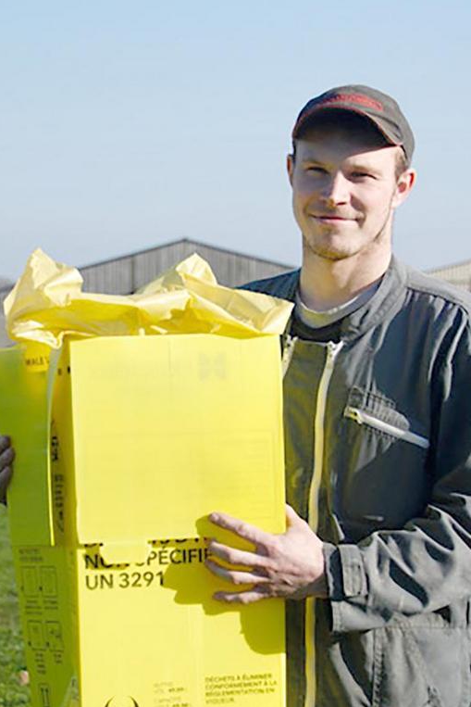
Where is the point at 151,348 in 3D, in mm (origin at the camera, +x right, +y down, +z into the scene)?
(-160, -9, 2408)

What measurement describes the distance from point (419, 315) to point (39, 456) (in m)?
0.85

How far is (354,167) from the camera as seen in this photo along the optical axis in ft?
9.08

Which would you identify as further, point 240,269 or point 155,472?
point 240,269

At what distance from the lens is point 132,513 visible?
2.40 meters

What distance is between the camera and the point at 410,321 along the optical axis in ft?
8.89

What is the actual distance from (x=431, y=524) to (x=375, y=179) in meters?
0.77

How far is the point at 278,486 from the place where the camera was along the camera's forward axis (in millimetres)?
2465

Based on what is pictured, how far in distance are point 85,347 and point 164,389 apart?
17cm

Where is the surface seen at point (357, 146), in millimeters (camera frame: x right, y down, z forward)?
(267, -450, 2765)

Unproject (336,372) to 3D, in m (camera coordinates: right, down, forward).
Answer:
(0.22, 0.04, 2.73)

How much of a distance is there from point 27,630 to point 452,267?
52559mm

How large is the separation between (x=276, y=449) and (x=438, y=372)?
404mm

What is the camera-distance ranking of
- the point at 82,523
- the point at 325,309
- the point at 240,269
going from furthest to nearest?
the point at 240,269 > the point at 325,309 > the point at 82,523

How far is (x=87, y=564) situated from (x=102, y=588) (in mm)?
53

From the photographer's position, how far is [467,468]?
2.53 metres

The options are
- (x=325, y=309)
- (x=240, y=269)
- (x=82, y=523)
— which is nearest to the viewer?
(x=82, y=523)

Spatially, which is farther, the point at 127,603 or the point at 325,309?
the point at 325,309

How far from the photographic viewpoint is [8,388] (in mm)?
2708

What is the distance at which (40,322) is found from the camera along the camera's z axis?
2575 mm

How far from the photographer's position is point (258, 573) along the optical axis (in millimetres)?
2434

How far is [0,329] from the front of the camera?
2007 inches
